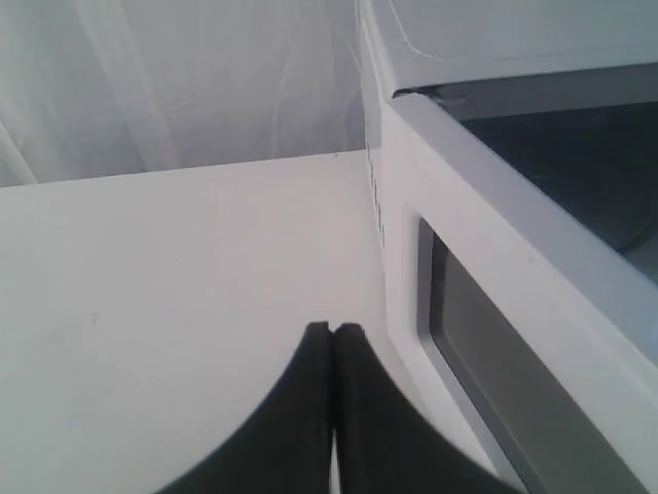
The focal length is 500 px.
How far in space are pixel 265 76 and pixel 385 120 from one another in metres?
0.465

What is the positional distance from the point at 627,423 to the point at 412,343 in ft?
0.786

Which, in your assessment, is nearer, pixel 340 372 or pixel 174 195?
pixel 340 372

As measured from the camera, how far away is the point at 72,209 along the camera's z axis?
71.3 centimetres

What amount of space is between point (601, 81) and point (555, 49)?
0.042 meters

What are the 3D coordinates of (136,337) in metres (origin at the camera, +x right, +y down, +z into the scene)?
(-0.196, 0.115, 0.522)

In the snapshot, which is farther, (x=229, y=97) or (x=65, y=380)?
(x=229, y=97)

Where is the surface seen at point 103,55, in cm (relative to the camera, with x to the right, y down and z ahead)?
(-32.1, -24.2, 73.2)

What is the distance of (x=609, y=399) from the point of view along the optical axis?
0.189 meters

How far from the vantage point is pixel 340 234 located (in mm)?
620

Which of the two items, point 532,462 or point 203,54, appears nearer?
point 532,462

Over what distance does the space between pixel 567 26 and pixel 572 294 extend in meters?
0.284

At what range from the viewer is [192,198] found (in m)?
0.710

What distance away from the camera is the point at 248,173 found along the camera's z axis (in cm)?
74.9

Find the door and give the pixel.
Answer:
[483, 310]

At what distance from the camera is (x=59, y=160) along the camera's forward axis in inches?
33.07

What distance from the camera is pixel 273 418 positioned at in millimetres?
77

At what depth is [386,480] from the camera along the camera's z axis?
0.200 feet
